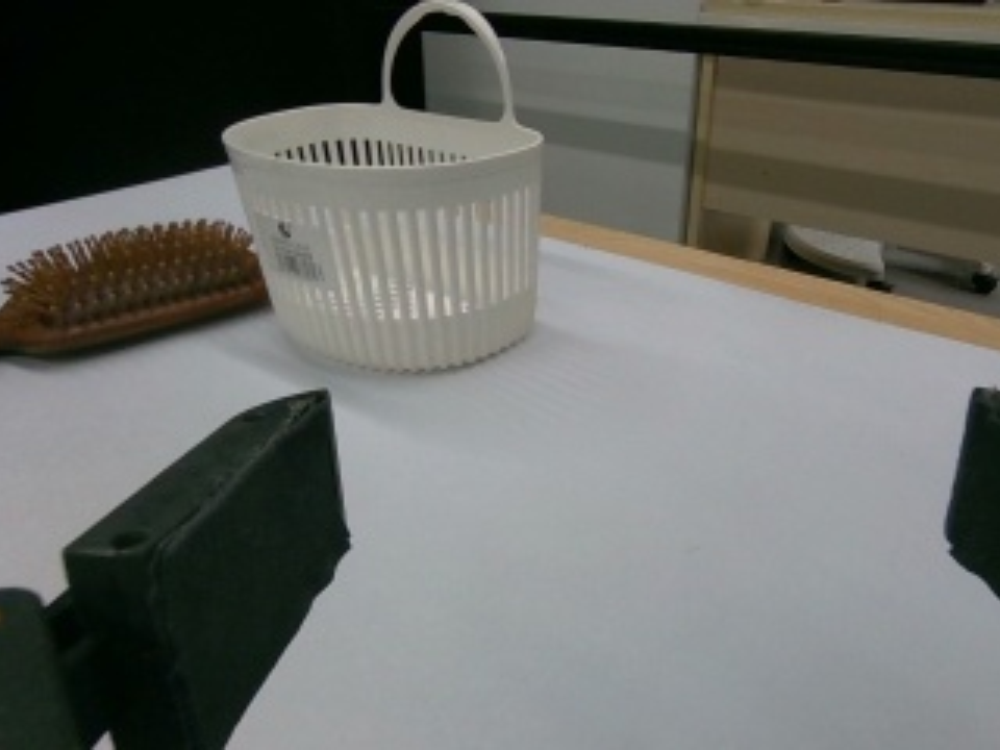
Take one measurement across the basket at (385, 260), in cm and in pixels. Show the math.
True size ≈ 13.6 cm
Opposite edges: (255, 240), (539, 154)
Apparent size = √((539 - 255)² + (240 - 154)²) = 297 px
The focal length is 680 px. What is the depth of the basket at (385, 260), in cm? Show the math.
Depth = focal length · true size / apparent size = 680 · 13.6 / 297 = 31.1 cm
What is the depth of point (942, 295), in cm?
183.7
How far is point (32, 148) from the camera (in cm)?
119.5
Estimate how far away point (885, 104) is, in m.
1.256
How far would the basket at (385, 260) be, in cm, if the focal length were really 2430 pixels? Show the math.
Depth = focal length · true size / apparent size = 2430 · 13.6 / 297 = 111.3 cm
